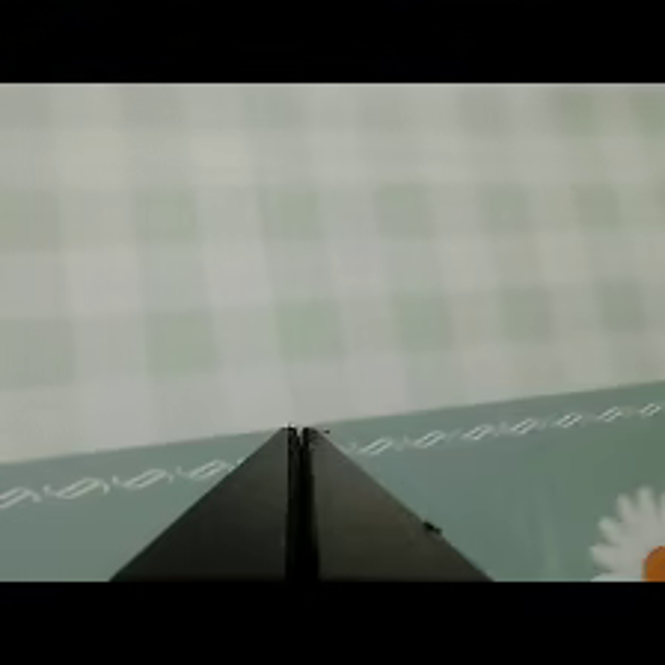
How far is the surface at (256, 167) from the surface at (146, 375), in m? A rough figure will do. Just the number.
Answer:
0.14
At what distance from the camera does the surface at (22, 310) appear, in m? A rough figure will do. Just the number.
Answer:
0.38
Find the distance between the surface at (304, 268) and the camera. Answer in m. A rough figure will do. Just the number.
Answer:
0.43
The surface at (146, 375) is how far from the camera, in m? A rough figure will do. Just the number.
Answer:
0.39
What's the range from the camera to the surface at (256, 167), in m? A rough figure will do. Just the number.
Answer:
0.43
